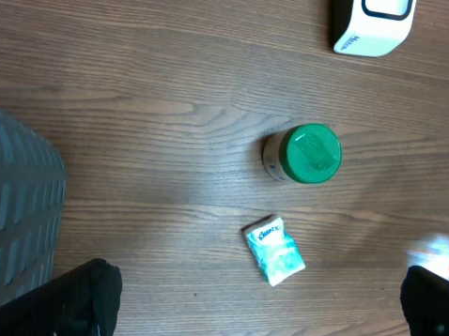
Operator: From the tips of the fingers, how far forward along the approach axis is the scanner at (372, 26), in centimetres?
Robot: 34.5 cm
Operator: How big a vertical shift, in the gripper frame, aims the gripper at the scanner at (372, 26), in centimetres?
Robot: 6.6 cm up
Operator: How big is the sideways gap from the hand to the scanner at (372, 26), and which way, in centimetres?
Robot: 14.2 cm right
